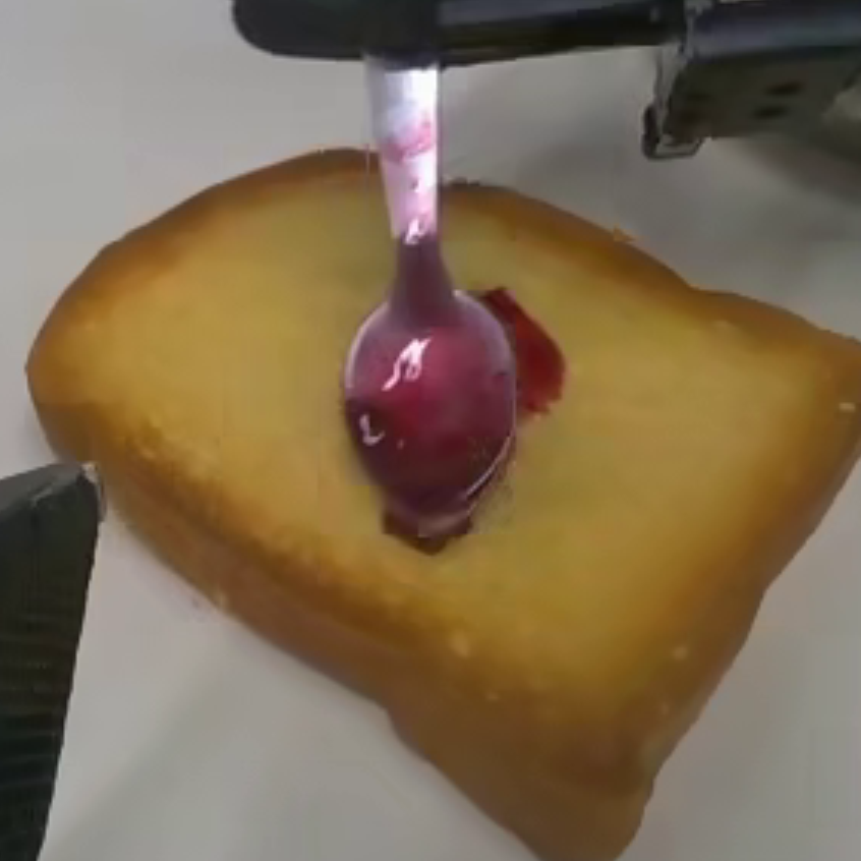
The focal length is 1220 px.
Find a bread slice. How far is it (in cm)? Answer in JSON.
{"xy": [544, 654], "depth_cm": 17.3}
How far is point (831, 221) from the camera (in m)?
0.294
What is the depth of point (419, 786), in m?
0.179
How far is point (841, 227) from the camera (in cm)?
29.2
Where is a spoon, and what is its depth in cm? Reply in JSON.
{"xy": [428, 370], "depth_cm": 17.7}
